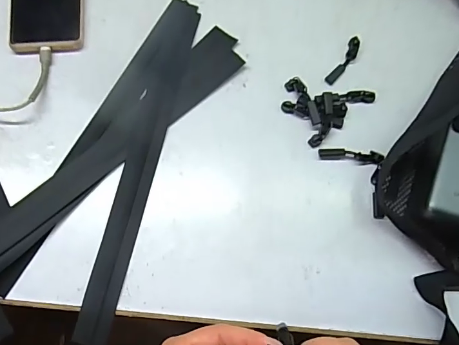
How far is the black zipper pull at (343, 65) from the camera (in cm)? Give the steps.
Endpoints: (359, 39), (329, 85)
Real span ≈ 5.6 cm
Apparent span = sqrt((359 - 329)^2 + (85 - 39)^2) = 55 px
Focal length ≈ 390 px
Depth = focal length * real span / apparent span = 390 * 5.6 / 55 = 39.7 cm
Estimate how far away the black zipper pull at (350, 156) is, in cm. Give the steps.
Endpoints: (317, 153), (384, 159)
Real span ≈ 6.3 cm
Apparent span = sqrt((384 - 317)^2 + (159 - 153)^2) = 67 px
Depth = focal length * real span / apparent span = 390 * 6.3 / 67 = 36.7 cm
